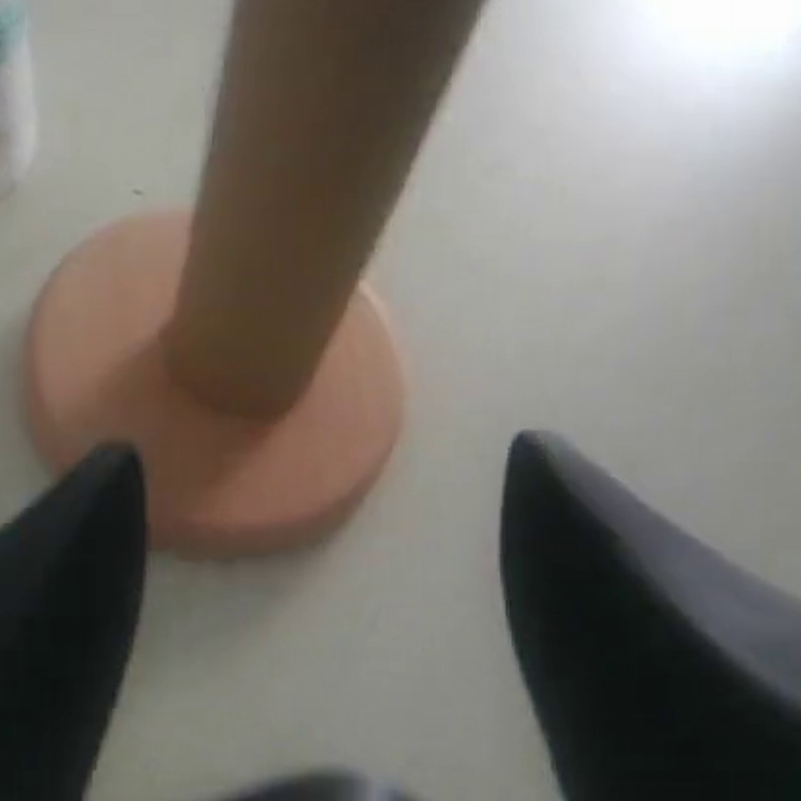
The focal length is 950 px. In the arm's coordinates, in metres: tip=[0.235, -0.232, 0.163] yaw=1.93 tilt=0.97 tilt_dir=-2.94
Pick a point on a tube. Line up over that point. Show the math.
Tube: pixel (309, 124)
Going straight down, the gripper lands at: (178, 760)
Gap right in the image ≈ 0.002 m
Gap up in the image ≈ 0.099 m
Image right, in the arm's axes = (cos(yaw), sin(yaw)) = (cos(1.93), sin(1.93)) = (-0.352, 0.936)
Image up, in the arm's axes = (-sin(yaw), cos(yaw)) = (-0.936, -0.352)
Move = gap right × image right + gap up × image up = 0.002 × (-0.352, 0.936) + 0.099 × (-0.936, -0.352) = (-0.093, -0.033) m
Goal = tip + move = (0.235, -0.232) + (-0.093, -0.033) = (0.142, -0.265) m
Distance to move = √((-0.093)² + (-0.033)²) = 0.099 m
Lined up already (within 0.02 m)? 0.099 ≥ 0.02, so no
